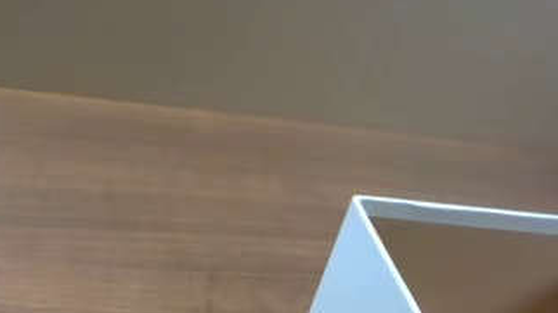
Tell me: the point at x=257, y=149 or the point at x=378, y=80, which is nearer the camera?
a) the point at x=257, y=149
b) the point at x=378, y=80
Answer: a
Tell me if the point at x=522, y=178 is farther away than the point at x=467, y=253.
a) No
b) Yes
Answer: b
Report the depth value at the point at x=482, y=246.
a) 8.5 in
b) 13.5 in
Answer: b
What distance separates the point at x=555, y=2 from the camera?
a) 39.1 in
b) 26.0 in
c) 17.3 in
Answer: b
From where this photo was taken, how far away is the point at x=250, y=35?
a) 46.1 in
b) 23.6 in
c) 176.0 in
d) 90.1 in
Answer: b
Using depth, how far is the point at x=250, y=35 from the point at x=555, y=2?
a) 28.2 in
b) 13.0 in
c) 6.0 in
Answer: b
